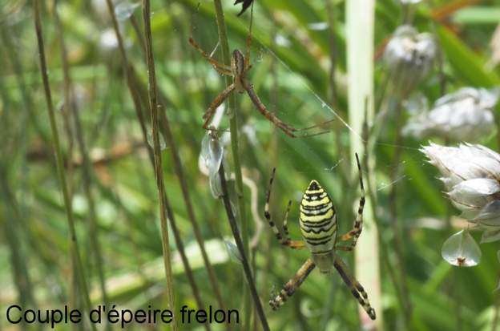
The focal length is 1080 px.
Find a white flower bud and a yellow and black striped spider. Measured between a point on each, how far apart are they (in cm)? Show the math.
White flower bud: at (457, 116), depth ≈ 23.1 cm
Yellow and black striped spider: at (320, 240), depth ≈ 16.1 cm
Gap in the image plane ≈ 4.0 cm
Depth gap = 23.1 − 16.1 = 7.0 cm
Straight-line distance = √(gap in the image plane² + depth gap²) = √(4.0² + 7.0²) = 8.1 cm
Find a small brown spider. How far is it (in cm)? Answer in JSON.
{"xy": [242, 87], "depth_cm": 16.2}
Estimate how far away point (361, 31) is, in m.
0.262
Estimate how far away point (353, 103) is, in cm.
25.1
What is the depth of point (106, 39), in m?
0.289
